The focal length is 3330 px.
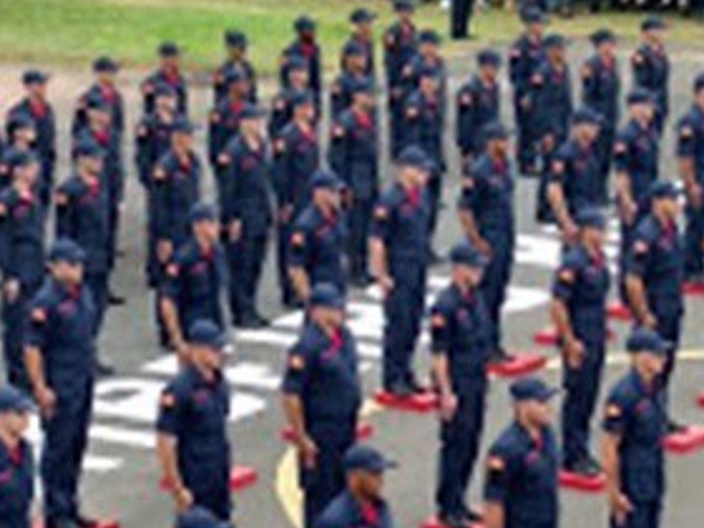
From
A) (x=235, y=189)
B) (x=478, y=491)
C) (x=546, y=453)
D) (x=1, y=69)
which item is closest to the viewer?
(x=546, y=453)

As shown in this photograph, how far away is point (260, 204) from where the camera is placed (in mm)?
26027

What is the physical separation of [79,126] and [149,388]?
3476 millimetres

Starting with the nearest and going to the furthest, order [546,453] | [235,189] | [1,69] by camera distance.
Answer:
[546,453]
[235,189]
[1,69]

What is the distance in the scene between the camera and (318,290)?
756 inches

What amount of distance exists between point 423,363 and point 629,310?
7.16 ft

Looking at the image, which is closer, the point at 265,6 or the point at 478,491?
the point at 478,491

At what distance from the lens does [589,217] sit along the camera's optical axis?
70.2 ft

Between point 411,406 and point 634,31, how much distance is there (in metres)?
17.4

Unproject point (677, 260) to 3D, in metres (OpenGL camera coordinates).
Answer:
(2.25, 0.03, -23.04)

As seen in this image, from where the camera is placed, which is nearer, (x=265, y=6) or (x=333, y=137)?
(x=333, y=137)

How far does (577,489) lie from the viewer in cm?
2158

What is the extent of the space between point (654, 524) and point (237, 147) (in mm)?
8485

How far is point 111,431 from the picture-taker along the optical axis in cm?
2289

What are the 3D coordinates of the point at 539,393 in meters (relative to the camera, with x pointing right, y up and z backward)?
(0.95, -0.66, -16.91)

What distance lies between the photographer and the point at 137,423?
23.2 meters

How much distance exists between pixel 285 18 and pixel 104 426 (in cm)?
1822

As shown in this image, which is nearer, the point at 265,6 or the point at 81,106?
the point at 81,106

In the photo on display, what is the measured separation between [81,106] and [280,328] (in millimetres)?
2646

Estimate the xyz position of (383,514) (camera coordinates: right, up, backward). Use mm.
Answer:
(149, -1188, -15842)

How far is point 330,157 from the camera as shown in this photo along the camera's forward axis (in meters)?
27.7

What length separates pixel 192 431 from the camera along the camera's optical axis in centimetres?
1900

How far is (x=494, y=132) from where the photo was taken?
25673 mm
